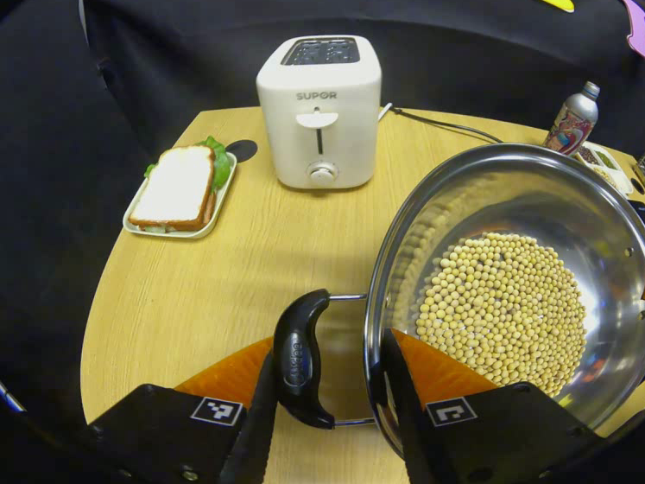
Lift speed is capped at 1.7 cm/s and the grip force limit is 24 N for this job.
How far is the toaster at pixel 319,112 away from the spot at pixel 284,392 (millimetres)? Number only. 233
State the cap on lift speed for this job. The lift speed is capped at 1.7 cm/s.
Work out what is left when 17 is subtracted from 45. 28.
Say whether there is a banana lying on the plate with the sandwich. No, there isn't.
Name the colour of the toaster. White.
What distance is the spot at pixel 206,347 from the camera at (millimetres)? Number only. 226
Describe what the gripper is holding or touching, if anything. The gripper's fingers are at the black-handled side of the metal pot, apparently gripping its rim or handle.
